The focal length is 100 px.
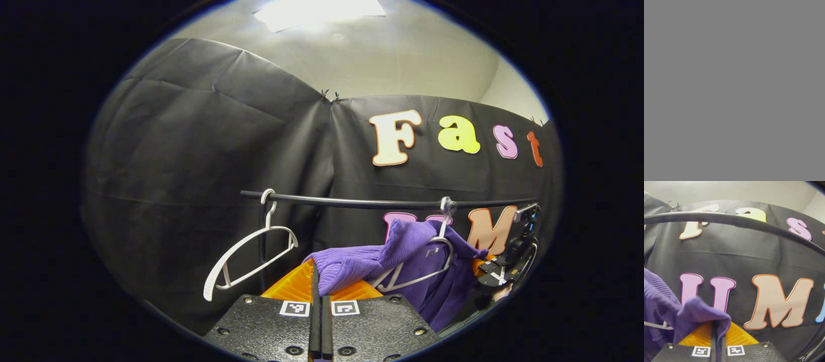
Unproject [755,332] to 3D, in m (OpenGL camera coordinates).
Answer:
(0.118, -0.327, -0.385)

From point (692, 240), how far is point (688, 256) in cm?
12.3

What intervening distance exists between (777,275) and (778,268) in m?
0.037

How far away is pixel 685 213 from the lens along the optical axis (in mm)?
105

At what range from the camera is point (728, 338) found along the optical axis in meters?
0.078

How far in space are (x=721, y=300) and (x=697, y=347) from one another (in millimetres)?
374

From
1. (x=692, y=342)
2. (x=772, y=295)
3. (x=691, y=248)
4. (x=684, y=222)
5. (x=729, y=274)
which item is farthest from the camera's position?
(x=684, y=222)

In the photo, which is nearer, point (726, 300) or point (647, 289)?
point (647, 289)

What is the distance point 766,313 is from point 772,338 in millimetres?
190

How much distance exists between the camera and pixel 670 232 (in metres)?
0.579

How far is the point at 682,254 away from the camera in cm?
51.4

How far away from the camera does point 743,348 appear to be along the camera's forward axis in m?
0.056

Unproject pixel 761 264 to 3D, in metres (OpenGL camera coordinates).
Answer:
(0.128, 0.041, -0.457)

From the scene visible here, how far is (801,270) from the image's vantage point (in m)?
0.440

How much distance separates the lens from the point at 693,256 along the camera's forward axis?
0.501 m

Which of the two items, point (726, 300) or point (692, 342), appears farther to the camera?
point (726, 300)

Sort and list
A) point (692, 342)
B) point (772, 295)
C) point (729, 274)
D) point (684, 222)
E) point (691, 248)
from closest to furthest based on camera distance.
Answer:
point (692, 342) → point (772, 295) → point (729, 274) → point (691, 248) → point (684, 222)

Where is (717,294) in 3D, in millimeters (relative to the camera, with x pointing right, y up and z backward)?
(-74, -114, -426)

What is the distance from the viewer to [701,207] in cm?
63.9

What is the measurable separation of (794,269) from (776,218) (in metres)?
0.406

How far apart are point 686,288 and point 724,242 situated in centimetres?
34.1

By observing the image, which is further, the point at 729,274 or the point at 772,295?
the point at 729,274

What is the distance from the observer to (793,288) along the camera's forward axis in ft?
1.350
